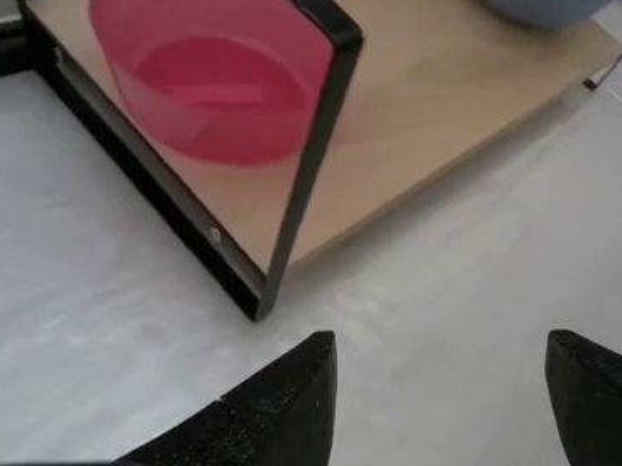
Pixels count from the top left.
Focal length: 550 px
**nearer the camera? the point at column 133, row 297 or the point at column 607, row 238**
point at column 133, row 297

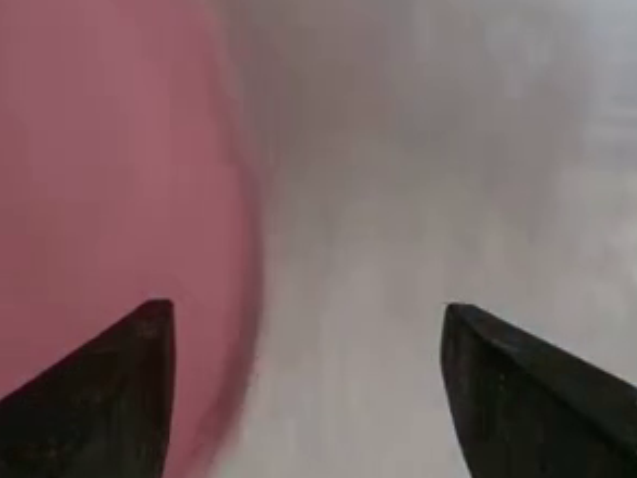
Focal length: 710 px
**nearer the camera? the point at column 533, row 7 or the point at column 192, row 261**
point at column 533, row 7

